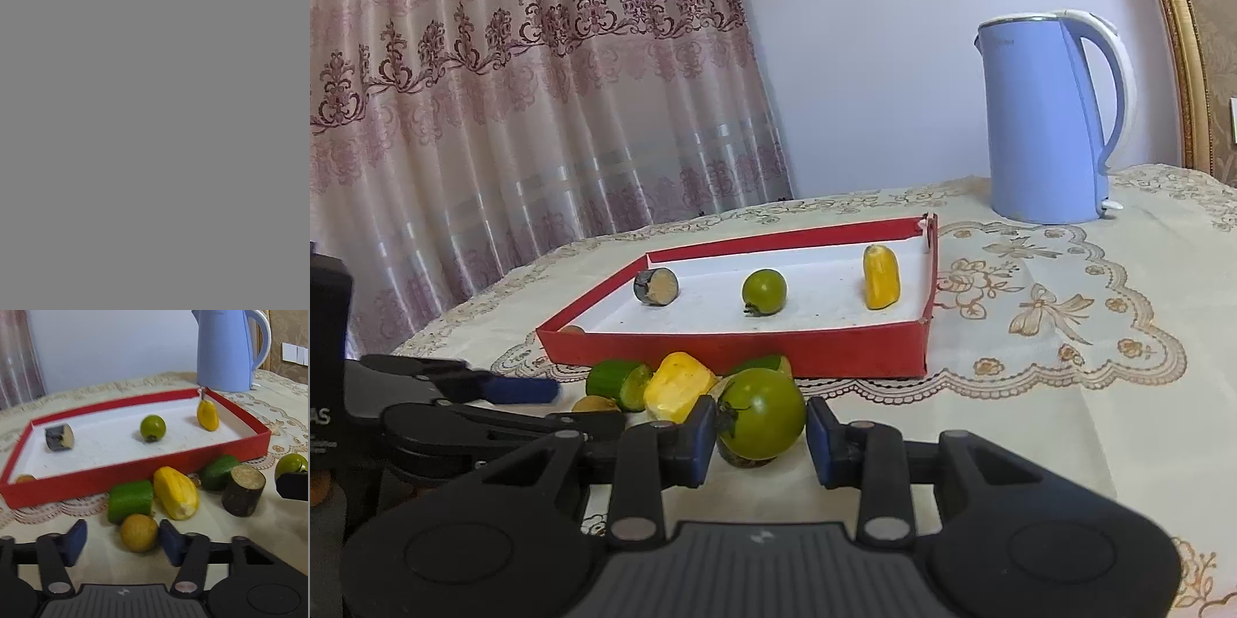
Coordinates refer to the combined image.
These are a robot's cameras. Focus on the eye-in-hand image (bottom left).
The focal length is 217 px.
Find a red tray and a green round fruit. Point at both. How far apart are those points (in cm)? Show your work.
Red tray: pixel (79, 484), depth: about 20.2 cm
Green round fruit: pixel (153, 428), depth: about 27.1 cm
Offset across the image: about 10.5 cm
Depth offset = 27.1 - 20.2 = 6.9 cm
Straight-line distance = sqrt(offset across the image^2 + depth offset^2) = sqrt(10.5^2 + 6.9^2) = 12.6 cm
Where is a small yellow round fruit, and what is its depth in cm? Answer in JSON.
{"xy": [139, 533], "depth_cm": 14.9}
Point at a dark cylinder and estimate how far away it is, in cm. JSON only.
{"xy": [244, 490], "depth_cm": 15.4}
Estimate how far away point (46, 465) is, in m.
0.273
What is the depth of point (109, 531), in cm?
18.0
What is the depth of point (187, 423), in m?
0.321
